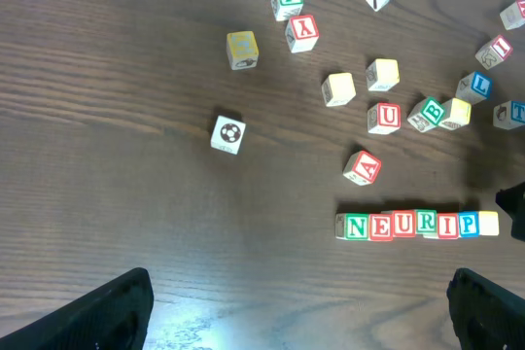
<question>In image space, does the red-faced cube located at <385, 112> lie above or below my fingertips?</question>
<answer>above</answer>
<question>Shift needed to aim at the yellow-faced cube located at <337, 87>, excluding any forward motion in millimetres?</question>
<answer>48 millimeters right, 1 millimeter up</answer>
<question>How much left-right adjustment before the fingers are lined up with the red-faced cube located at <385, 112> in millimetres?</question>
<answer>108 millimeters right</answer>
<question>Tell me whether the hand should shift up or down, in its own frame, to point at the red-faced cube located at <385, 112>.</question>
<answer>down</answer>
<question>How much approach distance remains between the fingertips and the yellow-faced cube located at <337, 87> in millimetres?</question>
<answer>~315 millimeters</answer>
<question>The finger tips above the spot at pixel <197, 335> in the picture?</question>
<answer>yes</answer>
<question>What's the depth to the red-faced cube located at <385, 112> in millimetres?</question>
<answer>~389 millimeters</answer>
